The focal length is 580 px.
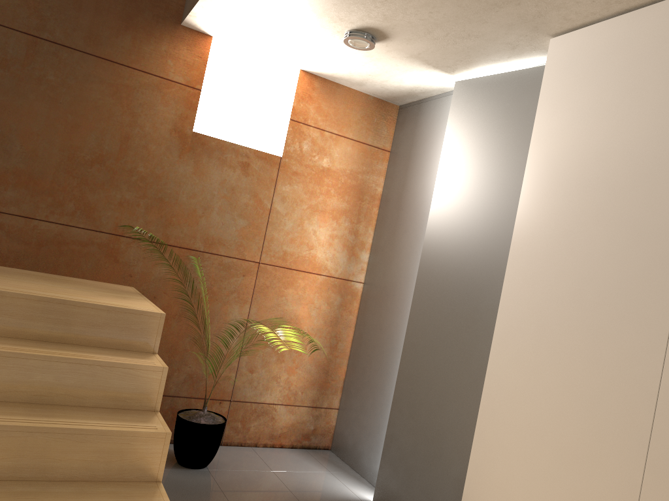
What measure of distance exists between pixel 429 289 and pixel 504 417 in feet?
3.15

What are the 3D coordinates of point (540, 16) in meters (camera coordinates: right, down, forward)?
(0.90, -1.02, 2.53)

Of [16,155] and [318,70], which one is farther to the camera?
[318,70]

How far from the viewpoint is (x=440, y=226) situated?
331cm

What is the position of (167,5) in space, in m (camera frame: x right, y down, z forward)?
(-0.99, -1.46, 3.44)

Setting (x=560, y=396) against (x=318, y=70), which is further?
(x=318, y=70)

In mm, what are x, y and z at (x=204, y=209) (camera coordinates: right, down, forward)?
(-809, -259, 3613)

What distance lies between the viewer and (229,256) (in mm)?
3704

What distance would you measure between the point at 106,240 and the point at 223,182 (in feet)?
2.57

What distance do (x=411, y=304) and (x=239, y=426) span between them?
1429mm

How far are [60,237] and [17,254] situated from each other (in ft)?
0.76

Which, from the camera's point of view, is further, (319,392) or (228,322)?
(319,392)

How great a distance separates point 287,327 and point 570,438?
212cm

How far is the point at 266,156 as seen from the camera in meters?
3.77

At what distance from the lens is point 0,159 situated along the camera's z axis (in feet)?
10.2

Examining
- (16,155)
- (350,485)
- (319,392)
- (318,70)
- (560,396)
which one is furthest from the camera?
(319,392)

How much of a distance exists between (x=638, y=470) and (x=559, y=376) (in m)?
0.44

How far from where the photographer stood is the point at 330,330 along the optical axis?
13.3ft

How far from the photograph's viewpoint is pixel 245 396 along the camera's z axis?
3.81 m

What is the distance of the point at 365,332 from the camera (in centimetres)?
401

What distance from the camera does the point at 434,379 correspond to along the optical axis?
3.14m

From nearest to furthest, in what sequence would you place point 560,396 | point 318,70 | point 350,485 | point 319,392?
point 560,396
point 350,485
point 318,70
point 319,392

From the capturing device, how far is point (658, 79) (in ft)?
7.04
